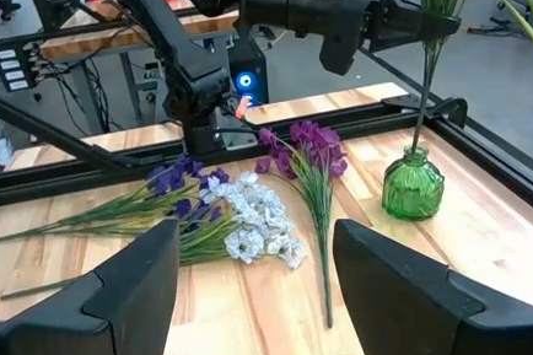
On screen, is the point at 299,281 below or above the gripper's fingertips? below
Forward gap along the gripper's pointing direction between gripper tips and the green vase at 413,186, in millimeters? 325 mm
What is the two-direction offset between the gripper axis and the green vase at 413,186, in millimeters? right by 200 mm / down by 121 mm
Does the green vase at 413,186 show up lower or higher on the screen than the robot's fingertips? higher
